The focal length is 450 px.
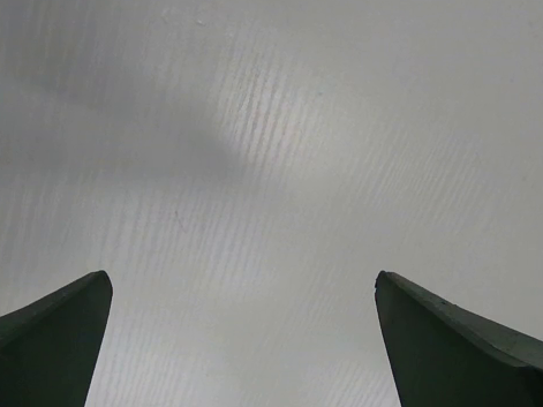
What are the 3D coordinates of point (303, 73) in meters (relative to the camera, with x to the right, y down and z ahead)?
(0.013, -0.057, 0.206)

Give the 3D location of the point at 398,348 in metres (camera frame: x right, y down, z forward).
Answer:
(0.035, 0.042, 0.129)

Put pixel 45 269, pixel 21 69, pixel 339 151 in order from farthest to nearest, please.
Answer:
pixel 339 151
pixel 45 269
pixel 21 69

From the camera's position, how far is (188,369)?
9.46 inches

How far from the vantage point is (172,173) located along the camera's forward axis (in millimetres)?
202

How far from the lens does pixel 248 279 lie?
0.763 feet

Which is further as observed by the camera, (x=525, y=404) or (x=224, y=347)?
(x=224, y=347)

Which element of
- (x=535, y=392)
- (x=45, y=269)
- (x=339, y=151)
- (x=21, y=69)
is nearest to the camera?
(x=535, y=392)

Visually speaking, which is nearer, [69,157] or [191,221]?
[69,157]

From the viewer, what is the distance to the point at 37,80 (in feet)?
0.568

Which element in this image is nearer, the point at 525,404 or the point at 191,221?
the point at 525,404

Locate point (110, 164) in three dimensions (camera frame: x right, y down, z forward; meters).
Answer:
(-0.071, -0.017, 0.192)

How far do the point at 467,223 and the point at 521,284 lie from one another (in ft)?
0.227

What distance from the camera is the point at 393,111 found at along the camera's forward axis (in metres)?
0.226

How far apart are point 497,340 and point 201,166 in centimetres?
14.6

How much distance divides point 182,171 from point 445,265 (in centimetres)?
16.4

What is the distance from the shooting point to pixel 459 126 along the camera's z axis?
0.790 feet

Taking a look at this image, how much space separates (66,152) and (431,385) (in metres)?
0.160

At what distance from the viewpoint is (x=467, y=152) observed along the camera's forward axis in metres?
0.248

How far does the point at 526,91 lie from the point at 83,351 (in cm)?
24.4

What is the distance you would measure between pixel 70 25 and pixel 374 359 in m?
0.240

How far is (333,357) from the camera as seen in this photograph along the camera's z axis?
268 millimetres

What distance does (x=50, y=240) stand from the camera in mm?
195
